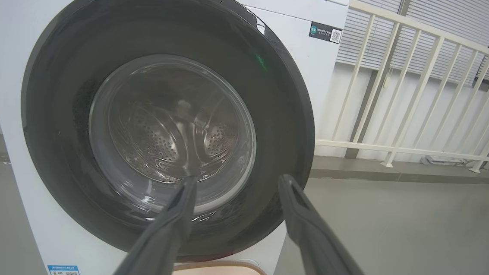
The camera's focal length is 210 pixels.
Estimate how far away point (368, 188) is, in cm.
137.4
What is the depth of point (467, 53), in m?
1.347
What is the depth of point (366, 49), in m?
1.312
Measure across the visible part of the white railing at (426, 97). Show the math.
Real span ≈ 86.9 cm
Opposite edges: (413, 154), (443, 31)
Apparent span = √((443 - 413)² + (154 - 31)²) = 127 px
